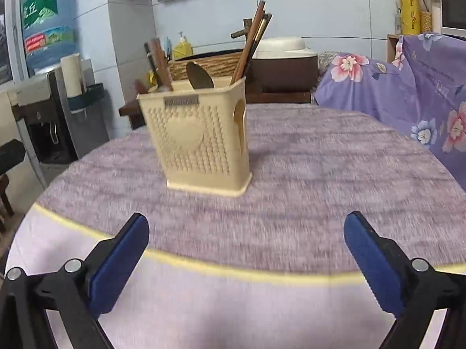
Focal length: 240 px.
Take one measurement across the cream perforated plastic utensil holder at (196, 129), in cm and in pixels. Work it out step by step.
True span ≈ 13.7 cm
Edges: (152, 142), (246, 135)
Apparent span = √((246 − 152)² + (142 − 135)²) = 94 px
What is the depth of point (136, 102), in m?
0.986
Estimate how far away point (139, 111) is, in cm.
94.0
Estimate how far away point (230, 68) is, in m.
0.881
